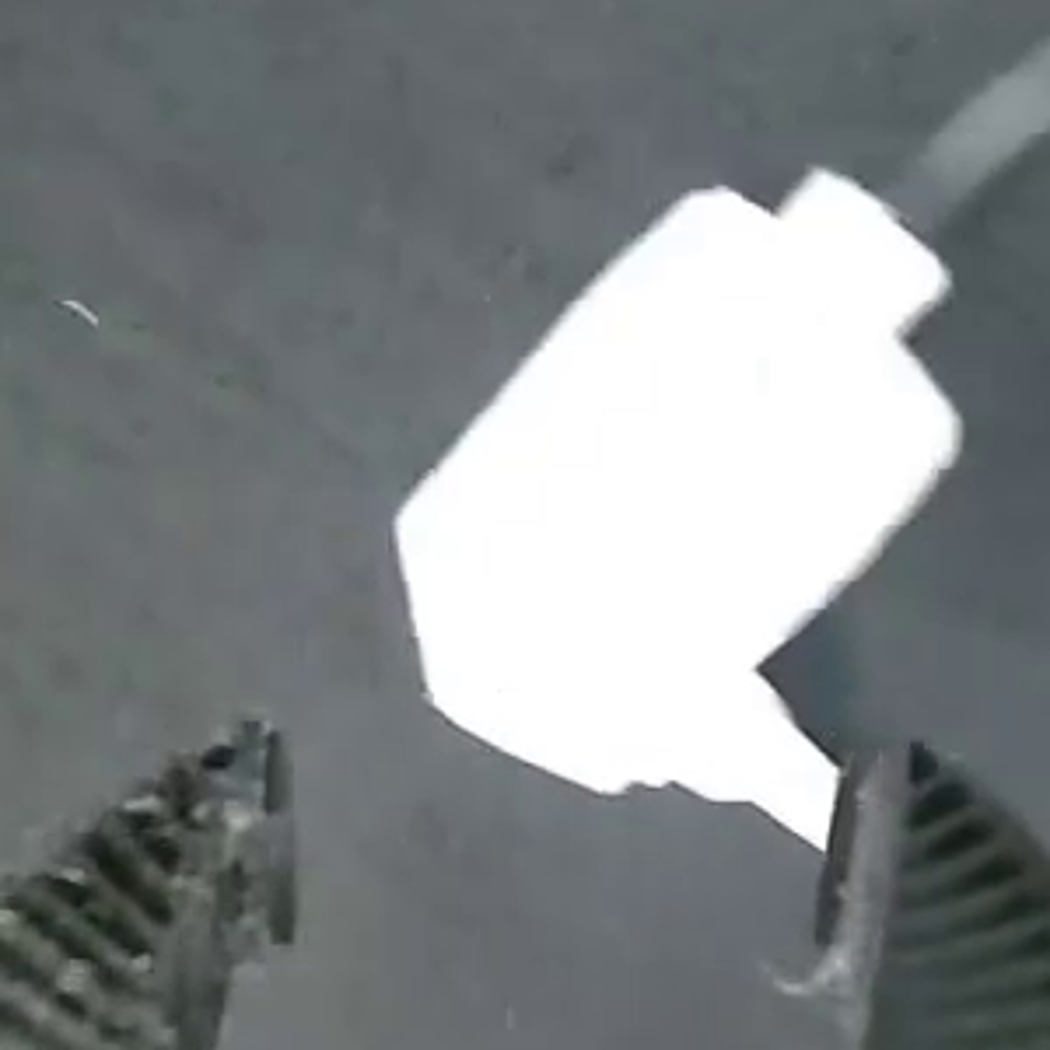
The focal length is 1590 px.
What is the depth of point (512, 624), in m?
0.172
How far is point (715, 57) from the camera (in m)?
0.140
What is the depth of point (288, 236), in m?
0.151
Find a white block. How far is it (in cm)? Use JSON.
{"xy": [663, 495], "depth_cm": 16.2}
